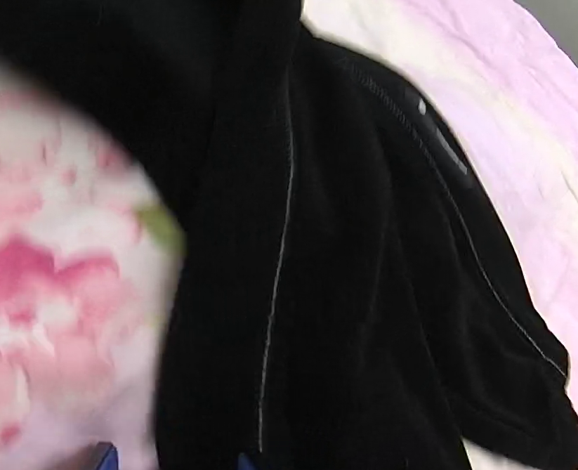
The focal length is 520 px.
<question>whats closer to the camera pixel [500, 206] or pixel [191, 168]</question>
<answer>Pixel [191, 168] sits closer.</answer>
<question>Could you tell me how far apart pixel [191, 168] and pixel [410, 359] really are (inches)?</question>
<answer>5 inches</answer>
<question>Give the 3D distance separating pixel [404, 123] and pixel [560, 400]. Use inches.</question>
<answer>About 8 inches.</answer>
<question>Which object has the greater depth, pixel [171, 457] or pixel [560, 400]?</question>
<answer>It would be pixel [560, 400].</answer>
